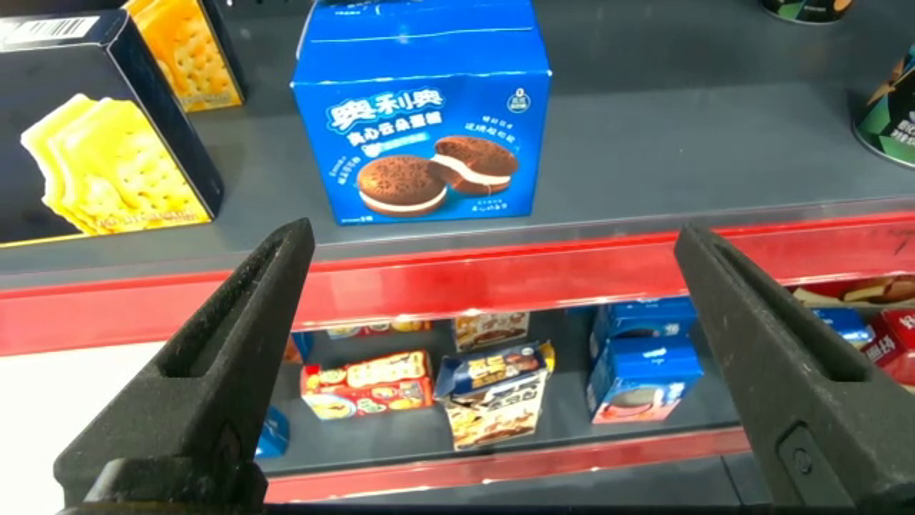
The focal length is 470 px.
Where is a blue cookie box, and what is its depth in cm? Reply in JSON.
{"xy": [422, 122], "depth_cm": 22.2}
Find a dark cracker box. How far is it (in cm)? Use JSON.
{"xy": [99, 143], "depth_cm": 22.8}
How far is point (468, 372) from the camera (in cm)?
50.4
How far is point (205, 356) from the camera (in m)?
0.084
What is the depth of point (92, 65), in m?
0.202
